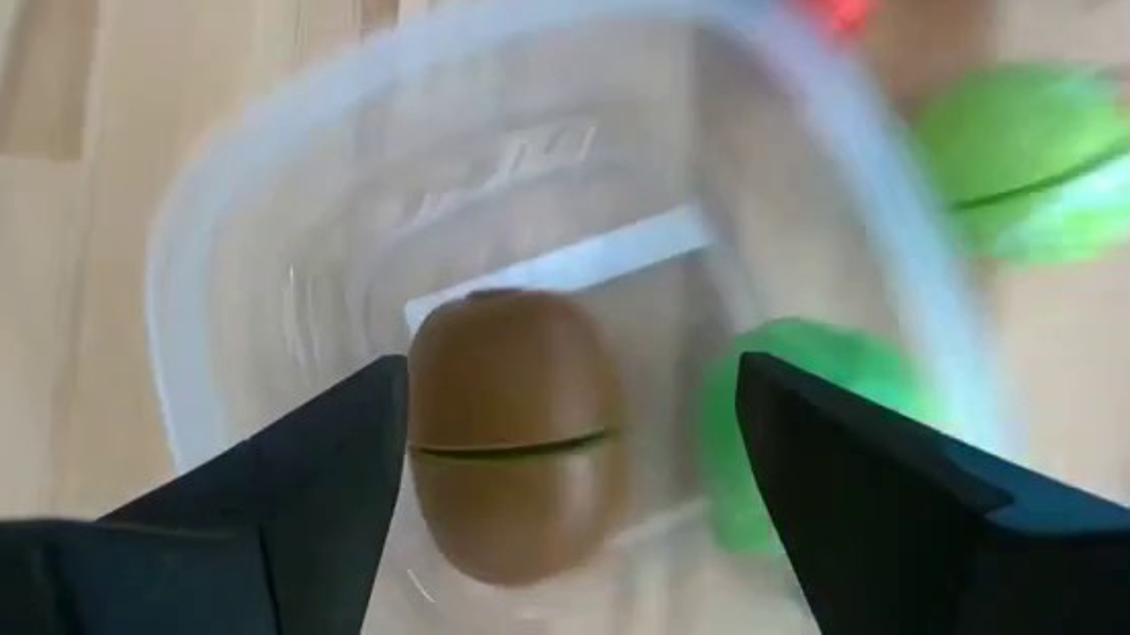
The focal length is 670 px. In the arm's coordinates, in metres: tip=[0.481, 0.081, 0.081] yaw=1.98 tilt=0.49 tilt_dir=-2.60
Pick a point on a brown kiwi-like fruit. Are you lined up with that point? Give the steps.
Brown kiwi-like fruit: at (510, 435)
Where the gripper would land: (577, 376)
Gap right in the image ≈ -0.014 m
Gap up in the image ≈ -0.011 m
Image right, in the arm's axes = (cos(yaw), sin(yaw)) = (cos(1.98), sin(1.98)) = (-0.398, 0.917)
Image up, in the arm's axes = (-sin(yaw), cos(yaw)) = (-0.917, -0.398)
Move = gap right × image right + gap up × image up = -0.014 × (-0.398, 0.917) + (-0.011) × (-0.917, -0.398) = (0.016, -0.008) m
New position = tip + move = (0.481, 0.081) + (0.016, -0.008) = (0.497, 0.073) m
Distance to move = √(0.016² + (-0.008)²) = 0.018 m
Lined up (within 0.02 m)? 0.018 < 0.02, so yes
